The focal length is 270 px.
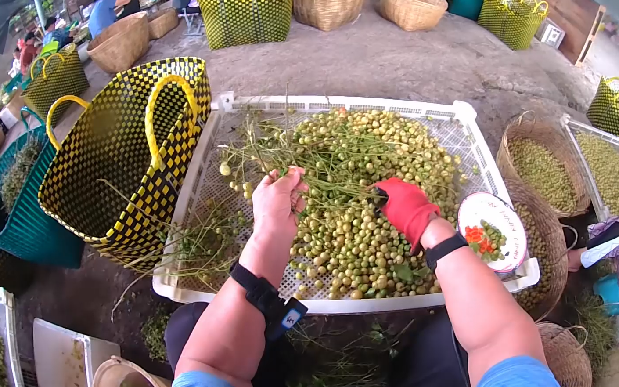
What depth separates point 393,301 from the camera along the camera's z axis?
0.450 meters

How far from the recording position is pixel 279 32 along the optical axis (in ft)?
5.348

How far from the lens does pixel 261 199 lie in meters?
0.372

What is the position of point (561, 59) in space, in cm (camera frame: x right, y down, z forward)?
(265.0, -145.0, 166.2)

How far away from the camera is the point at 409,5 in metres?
1.600

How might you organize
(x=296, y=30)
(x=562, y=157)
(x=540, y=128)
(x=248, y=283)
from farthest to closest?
(x=296, y=30), (x=540, y=128), (x=562, y=157), (x=248, y=283)

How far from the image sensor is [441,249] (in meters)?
0.353

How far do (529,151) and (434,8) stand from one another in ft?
4.793

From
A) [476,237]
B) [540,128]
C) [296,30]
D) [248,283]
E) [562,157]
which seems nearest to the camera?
[248,283]

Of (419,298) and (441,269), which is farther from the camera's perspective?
(419,298)

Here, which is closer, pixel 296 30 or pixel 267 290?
pixel 267 290

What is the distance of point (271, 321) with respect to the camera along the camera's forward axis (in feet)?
1.051

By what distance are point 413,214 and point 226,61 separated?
176.9 centimetres

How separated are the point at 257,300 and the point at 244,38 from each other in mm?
1880

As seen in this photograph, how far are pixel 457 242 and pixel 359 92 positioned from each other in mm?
1162

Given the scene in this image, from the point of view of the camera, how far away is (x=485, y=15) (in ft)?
5.795

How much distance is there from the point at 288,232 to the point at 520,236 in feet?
1.700

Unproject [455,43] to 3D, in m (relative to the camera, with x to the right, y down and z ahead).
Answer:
(1.224, -1.309, 1.820)

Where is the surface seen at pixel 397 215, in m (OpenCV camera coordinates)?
(0.140, 0.036, 0.415)

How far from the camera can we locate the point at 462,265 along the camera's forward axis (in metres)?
0.317

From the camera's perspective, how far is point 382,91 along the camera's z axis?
1368 millimetres

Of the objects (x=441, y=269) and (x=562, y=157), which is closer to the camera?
(x=441, y=269)

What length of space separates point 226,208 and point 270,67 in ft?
4.061
